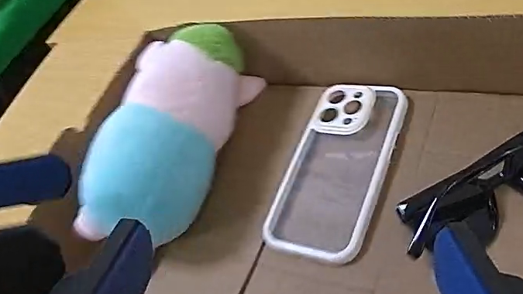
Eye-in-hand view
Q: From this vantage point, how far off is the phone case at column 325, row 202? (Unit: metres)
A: From the lens, the phone case at column 325, row 202 is about 0.35 metres away.
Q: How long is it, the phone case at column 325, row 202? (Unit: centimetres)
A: The true length of the phone case at column 325, row 202, not its pixel size, is 14 centimetres.
